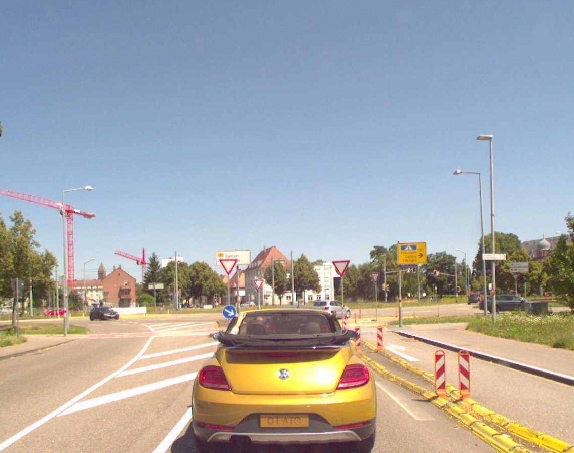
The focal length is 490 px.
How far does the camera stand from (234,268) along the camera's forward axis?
21125 mm

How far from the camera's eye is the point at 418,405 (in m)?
6.86

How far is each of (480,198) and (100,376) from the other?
28.7 meters

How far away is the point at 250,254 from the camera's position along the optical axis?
25.8 m

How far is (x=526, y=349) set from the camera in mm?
12457

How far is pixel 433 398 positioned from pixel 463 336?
1106 centimetres

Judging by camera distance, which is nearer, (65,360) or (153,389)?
(153,389)

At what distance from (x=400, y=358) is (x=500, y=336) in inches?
230

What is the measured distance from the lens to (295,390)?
4223 millimetres

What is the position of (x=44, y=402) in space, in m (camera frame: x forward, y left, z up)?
(7.69, 3.98, -2.85)

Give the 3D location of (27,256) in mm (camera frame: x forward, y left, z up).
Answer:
(35269, 18671, -2221)

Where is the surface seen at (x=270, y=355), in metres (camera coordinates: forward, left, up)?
(4.49, 0.15, -1.21)

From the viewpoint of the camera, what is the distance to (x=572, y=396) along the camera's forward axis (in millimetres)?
7295

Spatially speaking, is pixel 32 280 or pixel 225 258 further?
pixel 32 280

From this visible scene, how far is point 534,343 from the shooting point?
13771 millimetres

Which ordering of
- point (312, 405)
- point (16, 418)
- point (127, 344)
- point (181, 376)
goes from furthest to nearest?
point (127, 344), point (181, 376), point (16, 418), point (312, 405)

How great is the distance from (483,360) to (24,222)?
35.7m

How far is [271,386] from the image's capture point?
4201 mm

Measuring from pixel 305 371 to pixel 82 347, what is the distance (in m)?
17.4

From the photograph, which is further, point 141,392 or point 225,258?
point 225,258

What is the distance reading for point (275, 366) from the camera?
437 centimetres

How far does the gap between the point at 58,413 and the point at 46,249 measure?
32348mm

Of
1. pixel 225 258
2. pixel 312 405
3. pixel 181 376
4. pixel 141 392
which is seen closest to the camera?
pixel 312 405
